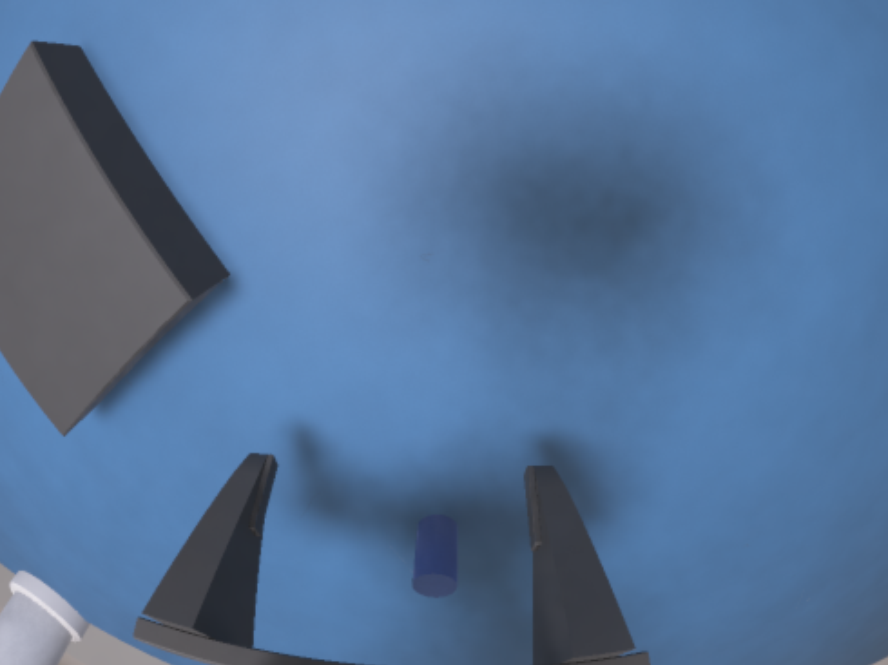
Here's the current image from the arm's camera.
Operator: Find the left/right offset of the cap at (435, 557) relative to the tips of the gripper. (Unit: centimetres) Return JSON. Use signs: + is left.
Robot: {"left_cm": -1.1}
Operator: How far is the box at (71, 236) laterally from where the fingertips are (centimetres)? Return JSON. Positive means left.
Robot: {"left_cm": 9.2}
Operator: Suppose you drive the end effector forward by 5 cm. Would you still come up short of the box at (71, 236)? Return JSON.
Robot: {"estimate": false}
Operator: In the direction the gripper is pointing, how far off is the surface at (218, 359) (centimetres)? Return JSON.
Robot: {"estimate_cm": 2.9}
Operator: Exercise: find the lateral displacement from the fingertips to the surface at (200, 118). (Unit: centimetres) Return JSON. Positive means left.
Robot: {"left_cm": 5.7}
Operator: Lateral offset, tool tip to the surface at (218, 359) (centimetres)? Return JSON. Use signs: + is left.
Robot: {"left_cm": 6.2}
